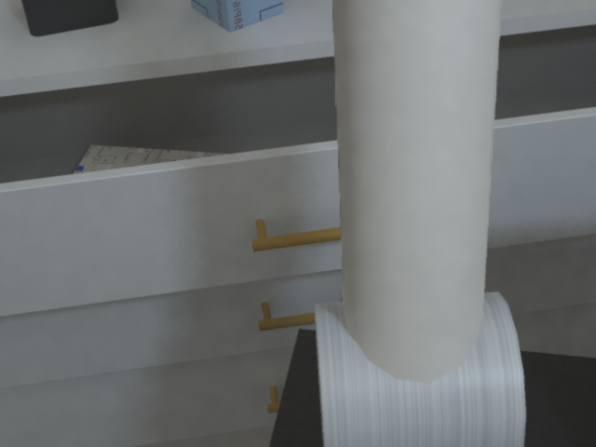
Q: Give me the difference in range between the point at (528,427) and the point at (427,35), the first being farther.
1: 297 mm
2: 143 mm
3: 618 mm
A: 1
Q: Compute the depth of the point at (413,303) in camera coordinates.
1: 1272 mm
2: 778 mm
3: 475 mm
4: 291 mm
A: 3
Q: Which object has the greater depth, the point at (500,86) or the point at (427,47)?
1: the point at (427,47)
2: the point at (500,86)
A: 2
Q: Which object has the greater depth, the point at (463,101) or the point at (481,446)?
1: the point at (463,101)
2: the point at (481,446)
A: 2
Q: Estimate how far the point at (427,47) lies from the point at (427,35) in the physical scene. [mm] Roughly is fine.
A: 5 mm
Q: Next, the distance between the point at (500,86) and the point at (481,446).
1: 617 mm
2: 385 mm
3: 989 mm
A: 1
